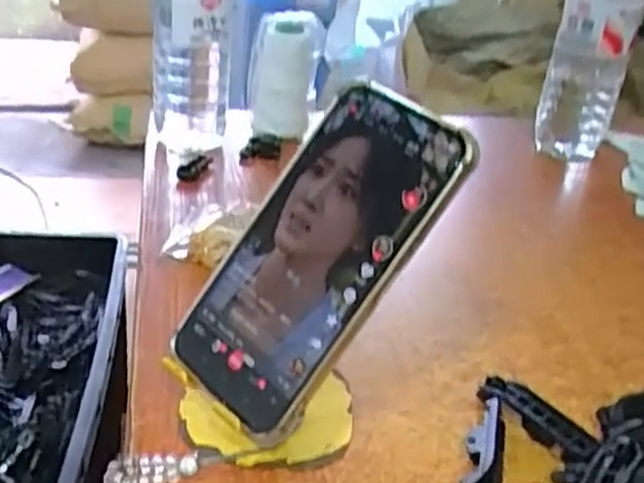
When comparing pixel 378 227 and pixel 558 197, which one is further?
pixel 558 197

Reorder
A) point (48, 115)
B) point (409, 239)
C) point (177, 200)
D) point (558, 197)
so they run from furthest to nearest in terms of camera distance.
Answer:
1. point (48, 115)
2. point (558, 197)
3. point (177, 200)
4. point (409, 239)

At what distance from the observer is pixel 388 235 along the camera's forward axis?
350 mm

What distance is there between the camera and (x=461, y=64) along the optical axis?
1222mm

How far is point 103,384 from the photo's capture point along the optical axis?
0.91 m

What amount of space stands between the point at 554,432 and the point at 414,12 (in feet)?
2.71

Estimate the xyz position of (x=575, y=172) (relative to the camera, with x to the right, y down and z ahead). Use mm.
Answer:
(254, -70, 792)

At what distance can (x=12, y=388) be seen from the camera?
2.892ft

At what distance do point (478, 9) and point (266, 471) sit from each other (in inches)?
40.97

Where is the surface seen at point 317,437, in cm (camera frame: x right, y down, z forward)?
(-0.3, 10.1, 39.3)

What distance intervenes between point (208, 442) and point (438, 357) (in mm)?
157

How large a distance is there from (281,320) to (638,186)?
49.6 centimetres

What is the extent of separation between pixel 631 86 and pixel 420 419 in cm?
87.1

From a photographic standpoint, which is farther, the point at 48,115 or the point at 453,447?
the point at 48,115

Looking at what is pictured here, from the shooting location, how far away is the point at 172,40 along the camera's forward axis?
25.96 inches

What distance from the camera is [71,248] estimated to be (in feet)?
3.62

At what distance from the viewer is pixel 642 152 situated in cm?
78.8

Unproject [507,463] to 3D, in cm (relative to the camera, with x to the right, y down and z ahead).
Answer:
(9.4, 11.4, 39.8)

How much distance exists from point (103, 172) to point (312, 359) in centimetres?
184.2

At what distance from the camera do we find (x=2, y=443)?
78.2 centimetres

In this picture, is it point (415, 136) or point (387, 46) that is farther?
point (387, 46)

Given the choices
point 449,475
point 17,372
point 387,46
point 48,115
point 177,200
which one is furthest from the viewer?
point 48,115

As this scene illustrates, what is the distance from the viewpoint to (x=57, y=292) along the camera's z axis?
42.36 inches
